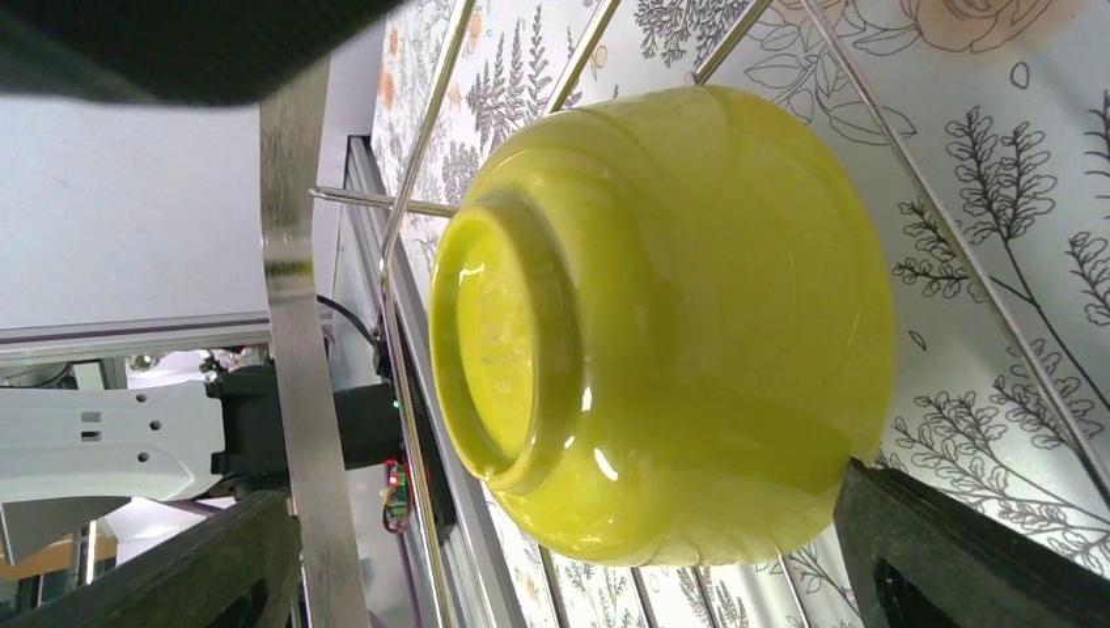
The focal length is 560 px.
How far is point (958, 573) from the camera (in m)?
0.07
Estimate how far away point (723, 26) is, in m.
0.15
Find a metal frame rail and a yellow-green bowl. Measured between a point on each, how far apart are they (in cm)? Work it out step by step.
Metal frame rail: pixel (495, 594), depth ≈ 34.5 cm
Yellow-green bowl: pixel (660, 323), depth ≈ 8.3 cm
Gap in the image plane ≈ 17.8 cm
Depth gap = 34.5 - 8.3 = 26.2 cm
Total distance = √(gap in the image plane² + depth gap²) = √(17.8² + 26.2²) = 31.7 cm
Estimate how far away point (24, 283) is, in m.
0.58
